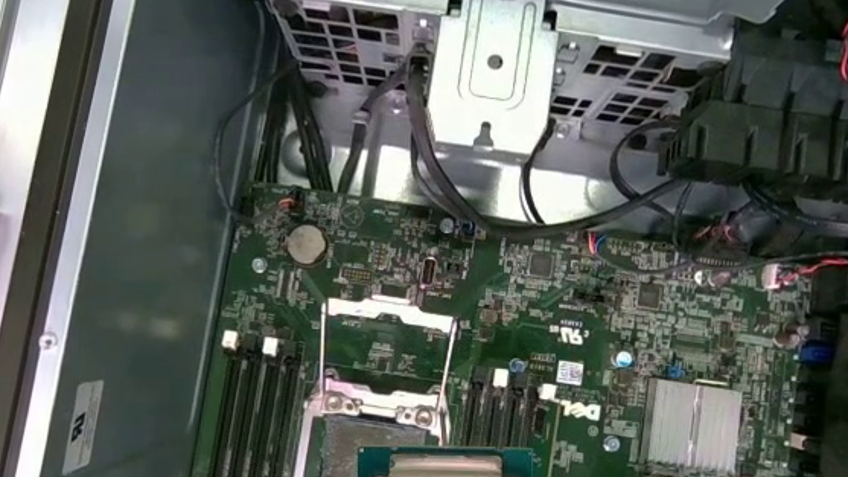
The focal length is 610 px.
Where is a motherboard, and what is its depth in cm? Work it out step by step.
Location: (379, 325)
Edge pixels: (207, 382), (786, 466)
Apparent span = sqrt((786 - 207)^2 + (466 - 382)^2) = 585 px
True span ≈ 30.0 cm
Depth = focal length * true span / apparent span = 610 * 30.0 / 585 = 31.3 cm
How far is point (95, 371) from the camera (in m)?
0.203
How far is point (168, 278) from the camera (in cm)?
24.8
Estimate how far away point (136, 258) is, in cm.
21.1
